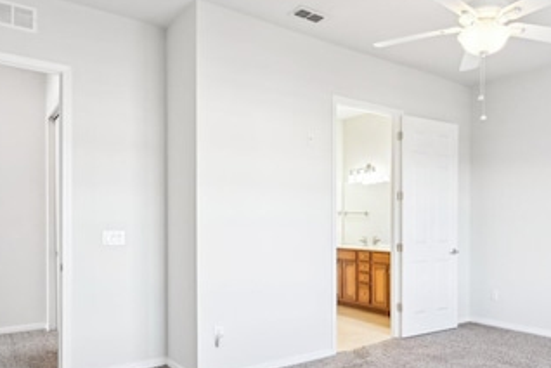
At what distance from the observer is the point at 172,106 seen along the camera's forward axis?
429 cm

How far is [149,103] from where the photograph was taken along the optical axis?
436 centimetres

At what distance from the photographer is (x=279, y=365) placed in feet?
13.2

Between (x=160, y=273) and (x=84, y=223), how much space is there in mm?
713

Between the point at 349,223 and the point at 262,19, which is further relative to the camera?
the point at 349,223

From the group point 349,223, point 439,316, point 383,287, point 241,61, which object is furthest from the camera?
point 349,223

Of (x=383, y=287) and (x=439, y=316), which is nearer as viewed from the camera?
(x=439, y=316)

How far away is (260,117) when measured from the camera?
13.5ft

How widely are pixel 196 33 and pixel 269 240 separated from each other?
66.5 inches

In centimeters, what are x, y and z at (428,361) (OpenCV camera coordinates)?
(137, 159, 396)

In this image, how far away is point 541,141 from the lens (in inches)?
192

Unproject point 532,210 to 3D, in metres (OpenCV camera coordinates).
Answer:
(2.86, 0.29, 4.89)

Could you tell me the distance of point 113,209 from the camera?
415 cm

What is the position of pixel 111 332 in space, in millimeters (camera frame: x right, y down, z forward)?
(-1278, 1213, 4046)

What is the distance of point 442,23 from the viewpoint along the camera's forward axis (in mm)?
3905

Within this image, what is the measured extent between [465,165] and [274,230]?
2.81m

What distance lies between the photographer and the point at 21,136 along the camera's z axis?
19.8ft

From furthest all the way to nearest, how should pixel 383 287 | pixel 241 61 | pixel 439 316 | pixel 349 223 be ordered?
pixel 349 223 > pixel 383 287 > pixel 439 316 > pixel 241 61

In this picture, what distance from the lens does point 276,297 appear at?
13.4 feet

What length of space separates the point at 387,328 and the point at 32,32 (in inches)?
169

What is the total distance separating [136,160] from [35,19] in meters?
1.18

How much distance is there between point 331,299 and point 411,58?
255 centimetres

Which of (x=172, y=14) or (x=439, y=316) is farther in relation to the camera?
(x=439, y=316)
